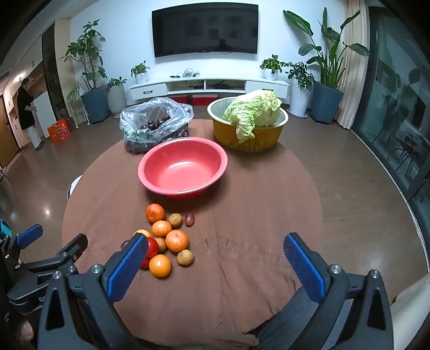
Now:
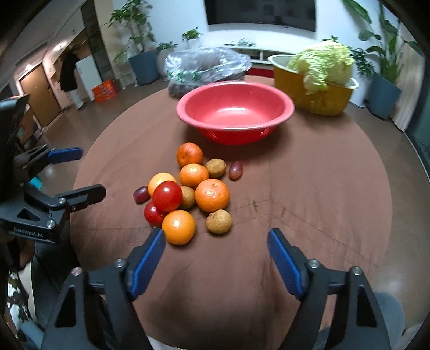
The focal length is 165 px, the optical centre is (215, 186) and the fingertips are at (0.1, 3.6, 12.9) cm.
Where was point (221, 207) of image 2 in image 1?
[184, 248]
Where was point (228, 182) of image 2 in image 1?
[185, 229]
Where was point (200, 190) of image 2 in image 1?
[168, 239]
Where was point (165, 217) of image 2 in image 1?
[150, 261]
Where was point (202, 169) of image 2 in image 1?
[166, 223]
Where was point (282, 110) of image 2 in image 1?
[219, 163]
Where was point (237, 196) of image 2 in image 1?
[193, 237]
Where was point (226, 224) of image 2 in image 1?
[190, 258]
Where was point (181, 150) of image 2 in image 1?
[148, 210]
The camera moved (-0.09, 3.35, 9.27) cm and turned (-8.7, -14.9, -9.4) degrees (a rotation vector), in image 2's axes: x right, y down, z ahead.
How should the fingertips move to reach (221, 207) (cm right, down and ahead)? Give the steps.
In image 1: (184, 248)
Lens distortion: too large to triangulate
Depth ≈ 17.6 cm
Right of the camera = (x - centre x) · depth / focal length = (221 - 215) · 17.6 / 165 = 0.6 cm
Down from the camera = (y - centre y) · depth / focal length = (207 - 186) · 17.6 / 165 = 2.2 cm
Offset = (right, down, depth) - fingertips = (0.6, 2.2, 17.6) - (0.1, 3.6, 12.9) = (0.5, -1.4, 4.7) cm
Is that point where the fingertips would close? no
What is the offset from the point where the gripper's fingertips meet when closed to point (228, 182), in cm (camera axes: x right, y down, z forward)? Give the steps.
In image 1: (185, 229)
Lens distortion: small
With the camera's turn undone = (185, 229) rotated by (8.7, 14.9, 9.4) degrees = (224, 201)
Shift in y = 201 - 182 = 19 px
Pixels from centre = 201 - 186 = 15 px
Depth = (focal length · move down - pixels from centre · move ahead) / shift = (165 · 3.35 - 15 · 9.27) / 19 = (552.75 - 139.05) / 19 = 413.7 / 19 = 21.8 cm
Right of the camera = (x - centre x) · depth / focal length = (228 - 215) · 21.8 / 165 = 1.7 cm
Down from the camera = (y - centre y) · depth / focal length = (182 - 186) · 21.8 / 165 = -0.5 cm
Offset = (right, down, depth) - fingertips = (1.7, -0.5, 21.8) - (0.1, 3.6, 12.9) = (1.6, -4.1, 8.9) cm
Is that point where the fingertips would close? no
